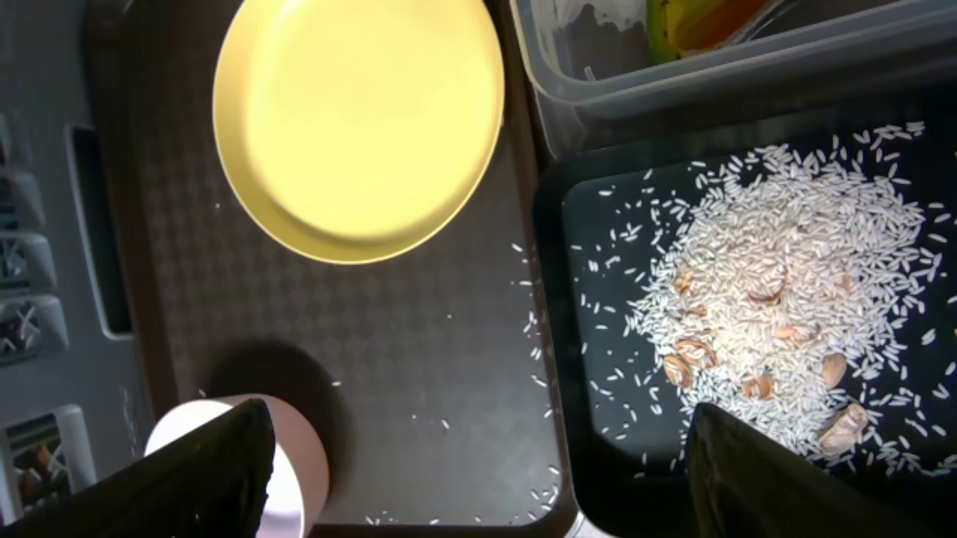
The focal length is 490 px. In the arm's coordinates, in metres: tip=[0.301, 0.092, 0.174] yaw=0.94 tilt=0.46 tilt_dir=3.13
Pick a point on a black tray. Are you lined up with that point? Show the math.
Black tray: at (600, 299)
Going straight down, the gripper lands at: (567, 313)
Error right in the image ≈ 0.017 m
Error up in the image ≈ 0.009 m
Image right, in the arm's axes = (cos(yaw), sin(yaw)) = (cos(0.94), sin(0.94)) = (0.590, 0.808)
Image up, in the arm's axes = (-sin(yaw), cos(yaw)) = (-0.808, 0.590)
Move = error right · image right + error up · image up = 0.017 · (0.590, 0.808) + 0.009 · (-0.808, 0.590) = (0.003, 0.019) m
Goal = tip + move = (0.301, 0.092) + (0.003, 0.019) = (0.304, 0.111) m
Length of the move = √(0.003² + 0.019²) = 0.019 m
Lined up (within 0.02 m)? 0.019 < 0.02, so yes
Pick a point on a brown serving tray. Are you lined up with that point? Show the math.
Brown serving tray: at (419, 359)
Going straight down, the gripper lands at: (567, 313)
Error right in the image ≈ -0.088 m
Error up in the image ≈ -0.032 m
Image right, in the arm's axes = (cos(yaw), sin(yaw)) = (cos(0.94), sin(0.94)) = (0.590, 0.808)
Image up, in the arm's axes = (-sin(yaw), cos(yaw)) = (-0.808, 0.590)
Move = error right · image right + error up · image up = -0.088 · (0.590, 0.808) + (-0.032) · (-0.808, 0.590) = (-0.026, -0.090) m
Goal = tip + move = (0.301, 0.092) + (-0.026, -0.090) = (0.275, 0.002) m
Length of the move = √((-0.026)² + (-0.090)²) = 0.094 m
Lined up (within 0.02 m)? 0.094 ≥ 0.02, so no
